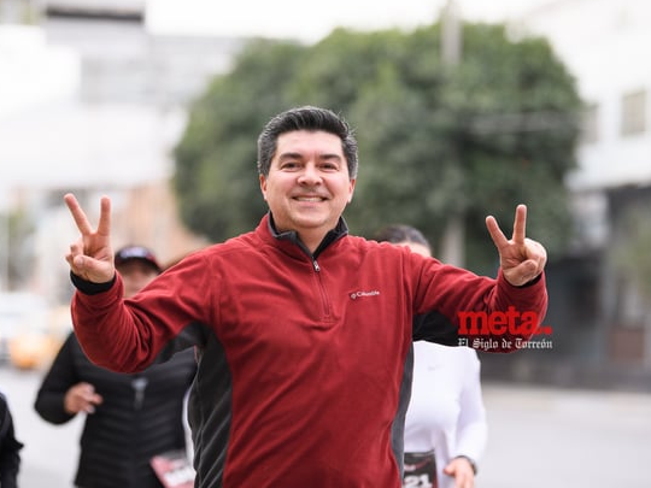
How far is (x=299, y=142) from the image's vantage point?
6.29 meters

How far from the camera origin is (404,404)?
6.27 meters

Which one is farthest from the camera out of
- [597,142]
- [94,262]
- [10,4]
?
[597,142]

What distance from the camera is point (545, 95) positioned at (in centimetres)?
6259

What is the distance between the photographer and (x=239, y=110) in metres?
79.0

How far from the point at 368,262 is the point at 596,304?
6631 cm

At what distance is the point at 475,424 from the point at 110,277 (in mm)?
4312

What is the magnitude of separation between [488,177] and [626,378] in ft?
20.7

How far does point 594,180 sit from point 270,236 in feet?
210

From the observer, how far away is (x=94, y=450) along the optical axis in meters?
10.5

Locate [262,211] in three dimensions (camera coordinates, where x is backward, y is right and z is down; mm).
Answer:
(-72839, -1944, -1000)

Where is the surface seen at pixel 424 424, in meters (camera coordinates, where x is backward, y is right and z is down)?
(-9.18, 0.38, 0.70)

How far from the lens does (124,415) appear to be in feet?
34.6

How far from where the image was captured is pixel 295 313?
5.96 metres

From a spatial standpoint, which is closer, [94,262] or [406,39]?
[94,262]

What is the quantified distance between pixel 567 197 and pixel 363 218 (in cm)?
583

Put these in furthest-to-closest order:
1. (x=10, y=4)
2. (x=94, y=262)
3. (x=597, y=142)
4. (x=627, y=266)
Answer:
(x=597, y=142) > (x=627, y=266) > (x=10, y=4) > (x=94, y=262)

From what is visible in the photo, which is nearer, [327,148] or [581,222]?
[327,148]

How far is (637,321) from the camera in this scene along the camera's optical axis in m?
65.7

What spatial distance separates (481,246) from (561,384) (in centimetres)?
444

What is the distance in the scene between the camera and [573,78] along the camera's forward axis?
6431cm

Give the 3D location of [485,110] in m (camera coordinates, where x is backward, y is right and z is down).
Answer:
(-60.34, 4.05, -3.40)

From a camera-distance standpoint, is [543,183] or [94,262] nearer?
[94,262]
